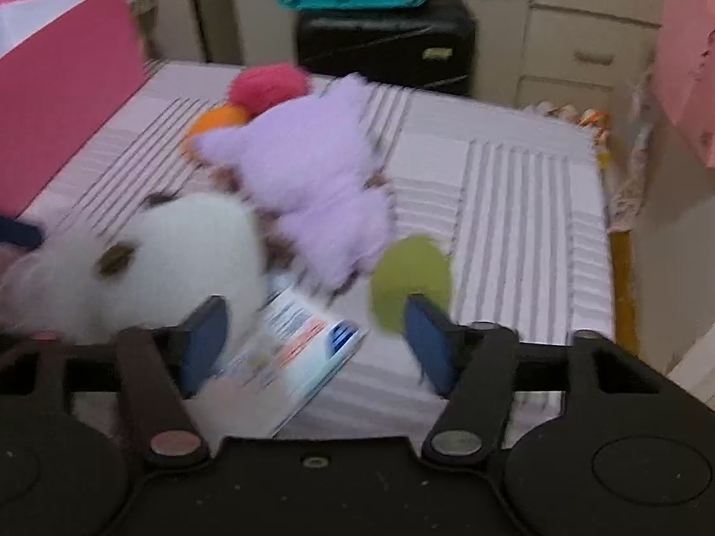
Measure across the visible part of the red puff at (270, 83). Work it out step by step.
Actual size: about 5.5 cm
Edge pixels: (229, 101), (302, 70)
Apparent size = sqrt((302 - 229)^2 + (101 - 70)^2) = 79 px
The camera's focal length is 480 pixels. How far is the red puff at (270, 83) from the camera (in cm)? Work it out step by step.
Distance = focal length * actual size / apparent size = 480 * 5.5 / 79 = 33.4 cm
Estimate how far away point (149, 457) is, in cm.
5.3
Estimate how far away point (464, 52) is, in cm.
82.8
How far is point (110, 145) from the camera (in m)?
0.362
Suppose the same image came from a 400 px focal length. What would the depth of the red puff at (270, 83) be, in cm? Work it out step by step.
Distance = focal length * actual size / apparent size = 400 * 5.5 / 79 = 27.8 cm
